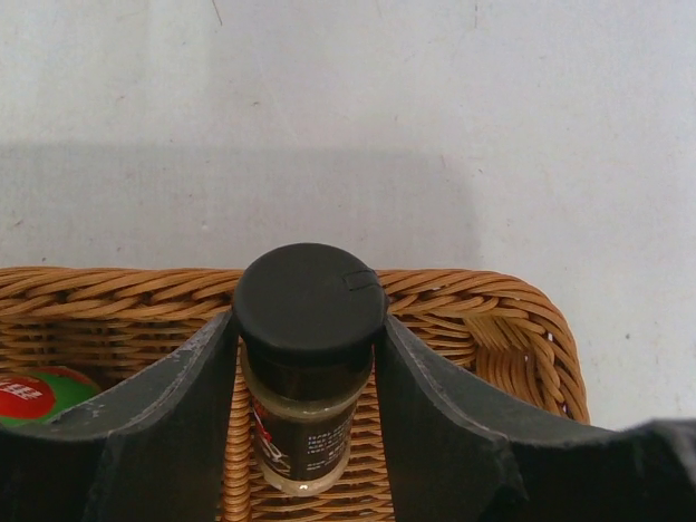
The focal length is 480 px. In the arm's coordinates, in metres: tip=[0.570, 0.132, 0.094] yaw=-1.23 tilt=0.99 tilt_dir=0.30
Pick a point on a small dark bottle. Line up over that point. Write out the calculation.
Small dark bottle: pixel (310, 300)
Going straight down, the gripper lands at: (304, 322)
Error right in the image ≈ 0.000 m
Error up in the image ≈ 0.006 m
Image right, in the arm's axes = (cos(yaw), sin(yaw)) = (cos(-1.23), sin(-1.23)) = (0.334, -0.942)
Image up, in the arm's axes = (-sin(yaw), cos(yaw)) = (0.942, 0.334)
Move = error right × image right + error up × image up = 0.000 × (0.334, -0.942) + 0.006 × (0.942, 0.334) = (0.006, 0.002) m
Target = tip + move = (0.570, 0.132) + (0.006, 0.002) = (0.576, 0.134) m
Distance to move = √(0.006² + 0.002²) = 0.006 m
Lined up before the move (within 0.02 m)? 0.006 < 0.02, so yes
